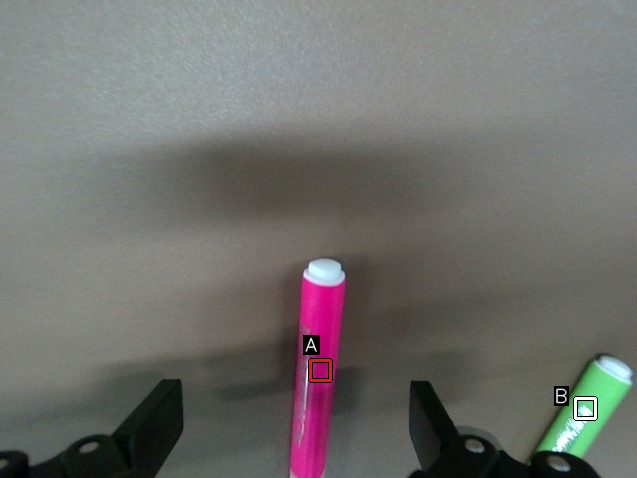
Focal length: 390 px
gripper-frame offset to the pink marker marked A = right by 10 mm, up by 15 mm, back by 15 mm
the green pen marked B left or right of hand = right
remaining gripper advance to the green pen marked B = 10 mm
